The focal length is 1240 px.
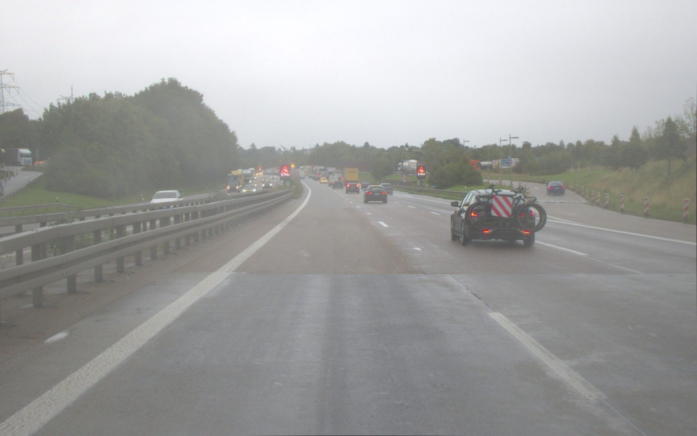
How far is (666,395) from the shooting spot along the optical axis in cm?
859

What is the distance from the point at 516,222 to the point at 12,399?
21.3 m

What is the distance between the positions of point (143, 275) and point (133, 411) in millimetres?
11244

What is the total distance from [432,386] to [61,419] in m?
2.72

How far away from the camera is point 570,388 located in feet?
29.5

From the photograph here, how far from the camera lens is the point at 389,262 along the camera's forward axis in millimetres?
22162

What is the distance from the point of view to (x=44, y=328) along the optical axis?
13013mm

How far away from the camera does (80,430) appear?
7.59 m

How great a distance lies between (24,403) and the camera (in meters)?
8.45

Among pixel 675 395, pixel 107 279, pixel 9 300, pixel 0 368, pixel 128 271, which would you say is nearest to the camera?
pixel 675 395

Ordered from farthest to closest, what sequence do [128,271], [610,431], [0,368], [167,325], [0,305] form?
[128,271]
[0,305]
[167,325]
[0,368]
[610,431]

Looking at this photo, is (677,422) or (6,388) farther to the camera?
(6,388)

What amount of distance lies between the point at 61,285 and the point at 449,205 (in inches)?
536

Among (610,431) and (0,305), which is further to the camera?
(0,305)

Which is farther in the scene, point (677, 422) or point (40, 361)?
point (40, 361)

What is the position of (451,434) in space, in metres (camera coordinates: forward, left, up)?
(7.45, -0.63, -1.31)

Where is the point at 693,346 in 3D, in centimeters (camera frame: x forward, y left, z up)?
(1112, -310, -118)

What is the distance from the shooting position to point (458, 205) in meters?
29.2

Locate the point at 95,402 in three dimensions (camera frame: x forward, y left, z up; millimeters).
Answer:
(8571, 1726, -1294)

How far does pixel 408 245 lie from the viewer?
27904 millimetres

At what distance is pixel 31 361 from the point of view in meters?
10.6

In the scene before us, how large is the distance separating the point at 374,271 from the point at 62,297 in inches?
228

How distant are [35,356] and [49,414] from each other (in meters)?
2.95
